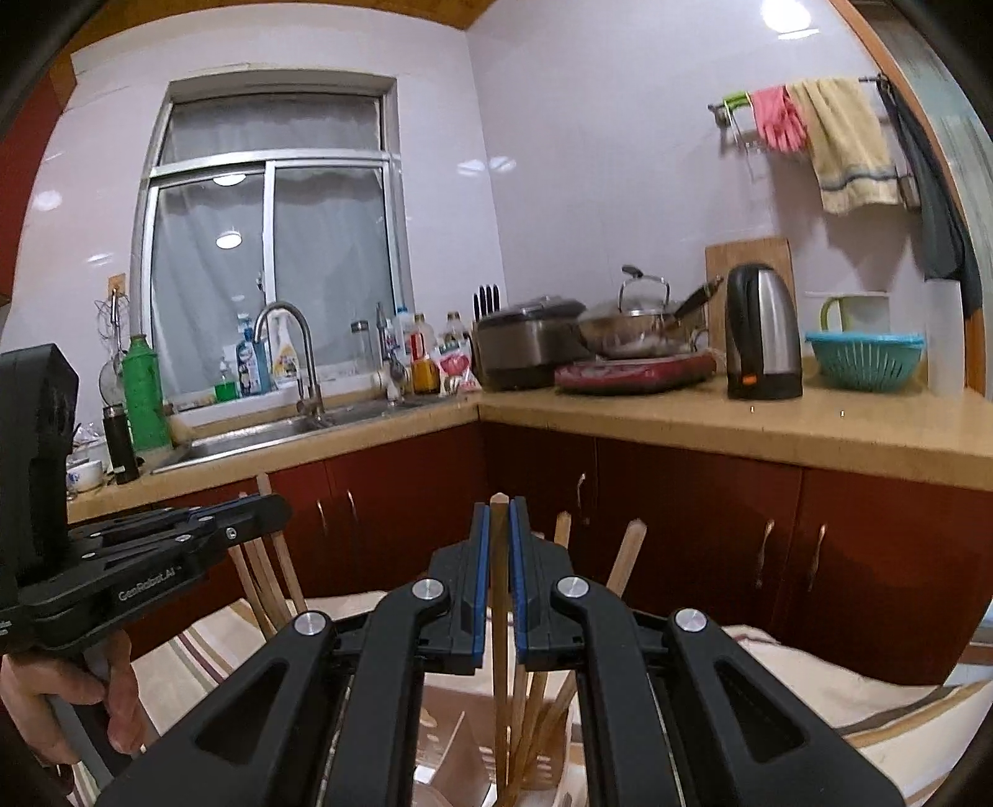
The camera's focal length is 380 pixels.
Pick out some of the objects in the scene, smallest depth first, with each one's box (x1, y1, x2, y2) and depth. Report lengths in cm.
silver electric kettle: [726, 263, 802, 400]; 49.1 cm
wooden cutting board: [706, 237, 796, 351]; 68.9 cm
red electric griddle: [555, 351, 717, 395]; 74.3 cm
metal wok with lid: [578, 265, 723, 359]; 75.1 cm
gray rice cooker: [474, 296, 592, 390]; 96.2 cm
metal faucet: [253, 300, 325, 417]; 107.7 cm

